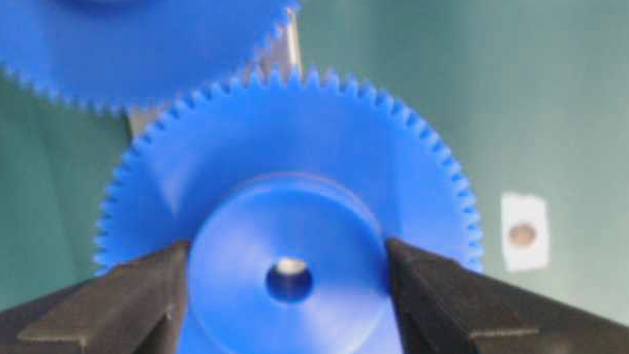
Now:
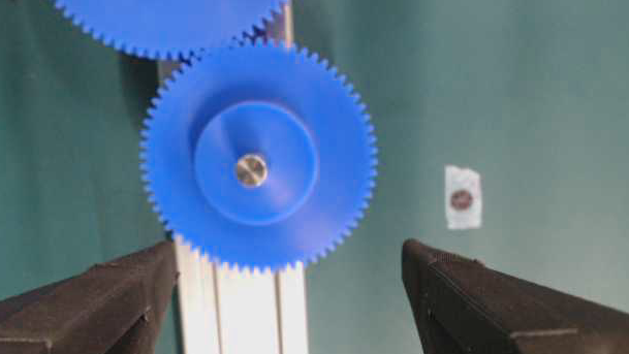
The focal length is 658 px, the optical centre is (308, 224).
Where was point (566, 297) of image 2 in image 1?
on the gripper
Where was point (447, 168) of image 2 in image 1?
[504, 199]
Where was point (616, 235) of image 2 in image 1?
out of view
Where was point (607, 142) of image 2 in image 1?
out of view
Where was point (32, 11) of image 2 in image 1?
out of view
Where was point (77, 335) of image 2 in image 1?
on the gripper
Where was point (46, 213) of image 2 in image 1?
[22, 286]
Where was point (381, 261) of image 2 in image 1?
hidden
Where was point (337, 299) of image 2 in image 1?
out of view
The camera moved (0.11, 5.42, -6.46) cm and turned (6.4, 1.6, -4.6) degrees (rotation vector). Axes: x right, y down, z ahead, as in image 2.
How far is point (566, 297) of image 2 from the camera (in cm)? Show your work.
Same point in image 1: it moves with the camera, so can't triangulate
Depth ≈ 11.4 cm
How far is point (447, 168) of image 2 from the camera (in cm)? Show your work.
Same point in image 1: (504, 199)
Lens distortion: small
With the camera's turn undone = (504, 199) rotated by (-6.4, -1.6, 4.6) degrees = (483, 287)
Shift in y = 287 - 168 = 119 px
Pixels from centre = 287 - 224 = 63 px
Depth = (focal length * move down - pixels from centre * move ahead) / shift = (658 * 5.42 - 63 * (-6.46)) / 119 = (3566.36 - (-406.98)) / 119 = 3973.34 / 119 = 33.4 cm
